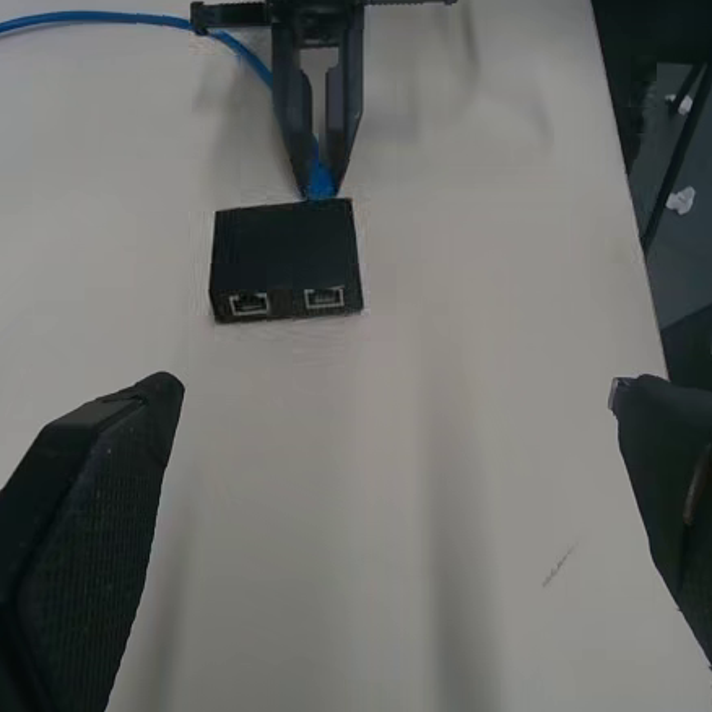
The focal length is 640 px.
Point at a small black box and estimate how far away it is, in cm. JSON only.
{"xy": [285, 260], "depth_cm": 24.3}
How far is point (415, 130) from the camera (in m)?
0.291
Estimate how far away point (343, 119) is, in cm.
25.8
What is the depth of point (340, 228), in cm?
25.0
